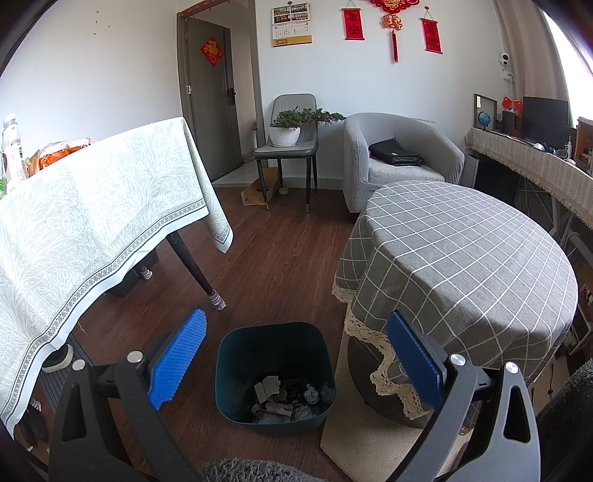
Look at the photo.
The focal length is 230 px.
From the viewpoint of this photo, the point at <467, 145> is 1.3 m away.
Between the point at <328, 417> and the point at <406, 159>, the lens is nearest to the point at <328, 417>.
The range from the camera to the point at <185, 77> is 1.6 m.
The point at <337, 167> sits 1.8 m from the camera.
